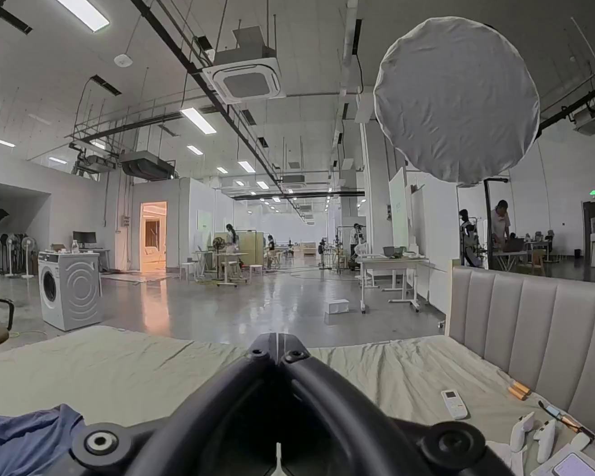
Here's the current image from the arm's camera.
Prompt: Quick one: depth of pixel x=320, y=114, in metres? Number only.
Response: 7.33

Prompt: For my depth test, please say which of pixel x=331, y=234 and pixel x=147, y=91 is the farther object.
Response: pixel x=331, y=234

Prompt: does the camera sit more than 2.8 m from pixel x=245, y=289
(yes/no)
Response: Yes.

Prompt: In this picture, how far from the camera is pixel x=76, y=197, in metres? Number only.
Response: 5.53

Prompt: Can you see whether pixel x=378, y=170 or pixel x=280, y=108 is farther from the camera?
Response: pixel x=280, y=108

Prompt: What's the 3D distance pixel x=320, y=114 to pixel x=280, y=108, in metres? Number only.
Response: 1.26

